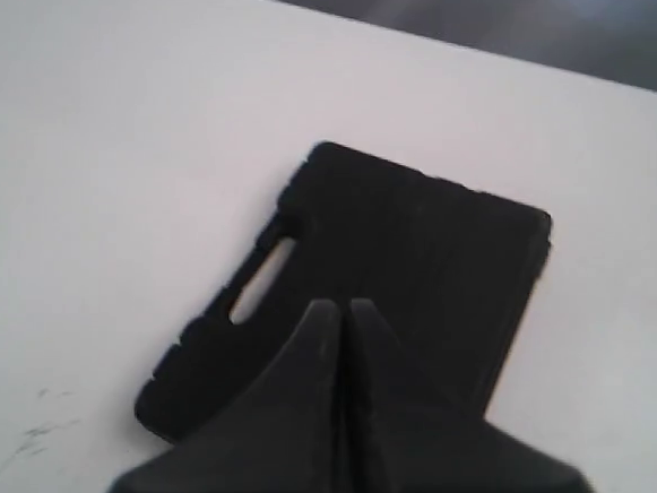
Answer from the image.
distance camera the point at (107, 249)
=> 0.507 m
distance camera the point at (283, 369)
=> 0.088 m
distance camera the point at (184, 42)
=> 0.634 m
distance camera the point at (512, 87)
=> 0.568 m
